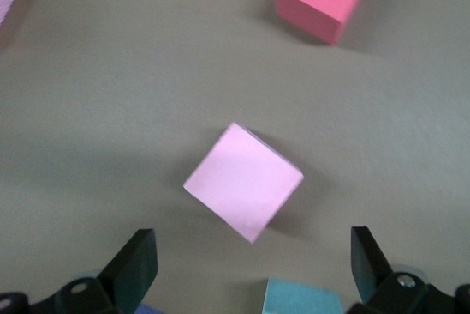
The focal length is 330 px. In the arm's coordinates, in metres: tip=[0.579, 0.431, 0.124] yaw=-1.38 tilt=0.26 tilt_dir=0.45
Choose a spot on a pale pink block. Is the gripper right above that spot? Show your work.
Pale pink block: at (244, 181)
Spot straight below the gripper: (266, 210)
Offset right in the picture ≈ -0.014 m
Offset up in the picture ≈ 0.020 m
Picture right, in the arm's axes = (cos(yaw), sin(yaw)) = (cos(-1.38), sin(-1.38)) = (0.190, -0.982)
Picture up, in the arm's axes = (-sin(yaw), cos(yaw)) = (0.982, 0.190)
Move = offset right × picture right + offset up × picture up = -0.014 × (0.190, -0.982) + 0.020 × (0.982, 0.190) = (0.017, 0.018) m
New position = tip + move = (0.579, 0.431) + (0.017, 0.018) = (0.596, 0.449) m
Length of the move = √(0.017² + 0.018²) = 0.025 m
Lined up (within 0.02 m)? 0.025 ≥ 0.02, so no
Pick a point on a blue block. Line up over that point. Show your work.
Blue block: at (288, 298)
Spot straight below the gripper: (266, 210)
Offset right in the picture ≈ 0.013 m
Offset up in the picture ≈ -0.071 m
Picture right, in the arm's axes = (cos(yaw), sin(yaw)) = (cos(-1.38), sin(-1.38)) = (0.190, -0.982)
Picture up, in the arm's axes = (-sin(yaw), cos(yaw)) = (0.982, 0.190)
Move = offset right × picture right + offset up × picture up = 0.013 × (0.190, -0.982) + (-0.071) × (0.982, 0.190) = (-0.067, -0.026) m
New position = tip + move = (0.579, 0.431) + (-0.067, -0.026) = (0.512, 0.405) m
Length of the move = √((-0.067)² + (-0.026)²) = 0.072 m
Already lined up (within 0.02 m)? 0.072 ≥ 0.02, so no
